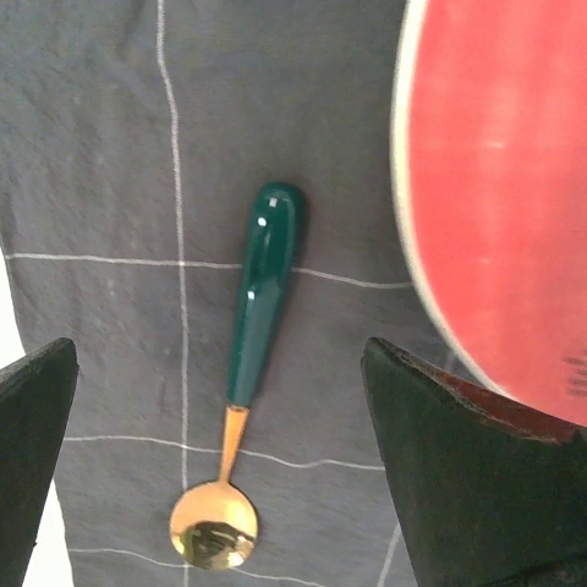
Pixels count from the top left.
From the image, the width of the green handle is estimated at 0.6 inches.
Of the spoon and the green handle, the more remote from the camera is the spoon.
